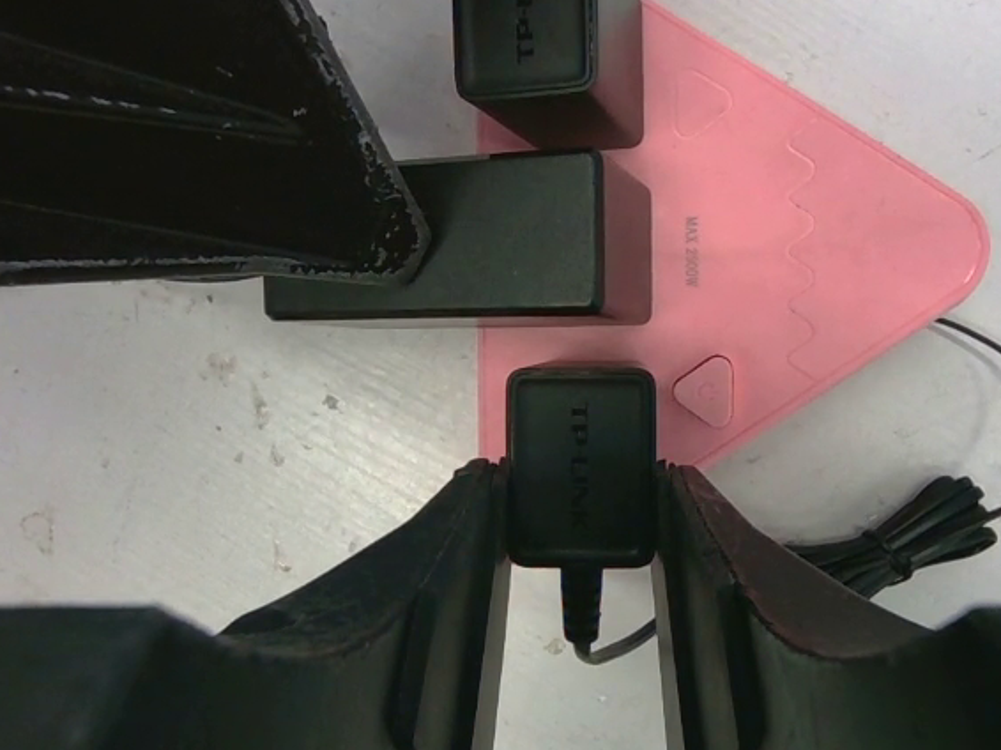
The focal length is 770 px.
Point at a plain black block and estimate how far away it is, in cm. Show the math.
Pixel: (538, 216)
Opposite edges: (457, 161), (457, 322)
Apparent size = 322 - 161 = 161 px
Physical size ≈ 2.9 cm
Distance = focal length · physical size / apparent size = 770 · 2.9 / 161 = 13.9 cm
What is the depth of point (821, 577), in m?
0.09
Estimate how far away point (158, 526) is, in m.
0.22
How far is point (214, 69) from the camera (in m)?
0.10
